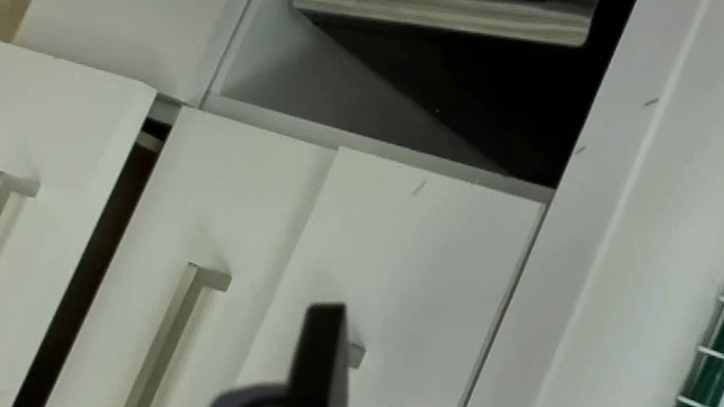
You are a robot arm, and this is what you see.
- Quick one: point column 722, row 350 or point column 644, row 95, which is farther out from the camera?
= point column 722, row 350
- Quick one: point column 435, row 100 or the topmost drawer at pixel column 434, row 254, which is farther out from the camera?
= point column 435, row 100
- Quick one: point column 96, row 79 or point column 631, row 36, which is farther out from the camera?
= point column 96, row 79
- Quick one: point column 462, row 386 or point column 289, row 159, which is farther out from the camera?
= point column 289, row 159
